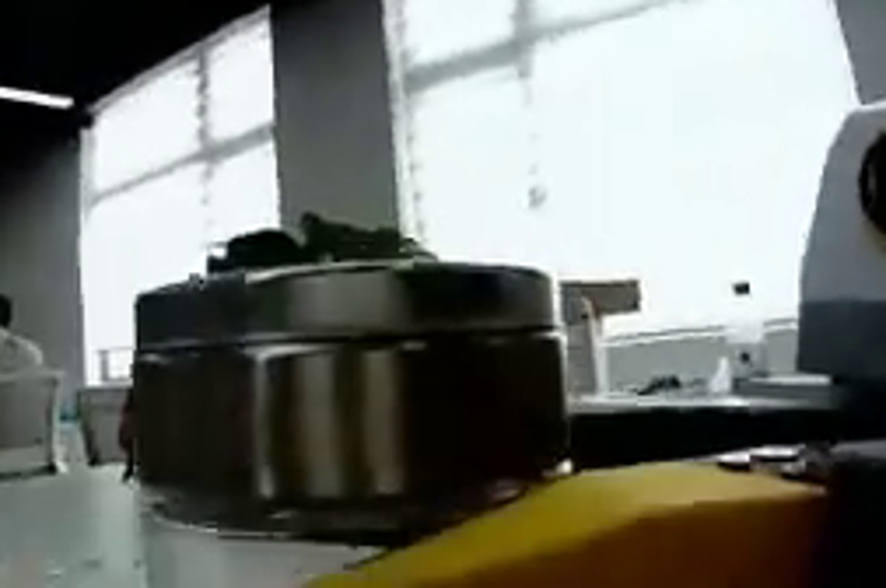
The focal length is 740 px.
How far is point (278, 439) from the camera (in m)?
0.072
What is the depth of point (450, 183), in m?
2.767
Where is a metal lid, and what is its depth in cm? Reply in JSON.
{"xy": [337, 299], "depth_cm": 7.2}
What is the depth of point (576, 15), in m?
2.425
